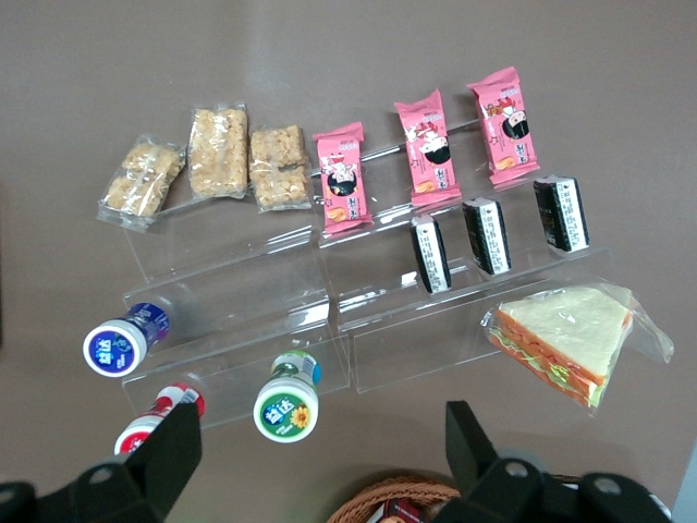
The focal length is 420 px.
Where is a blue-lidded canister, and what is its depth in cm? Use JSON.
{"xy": [117, 345], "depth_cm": 41.0}
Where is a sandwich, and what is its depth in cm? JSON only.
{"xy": [567, 332], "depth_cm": 36.7}
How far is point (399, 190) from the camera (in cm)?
55.0
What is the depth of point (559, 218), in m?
0.42
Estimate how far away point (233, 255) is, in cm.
56.5
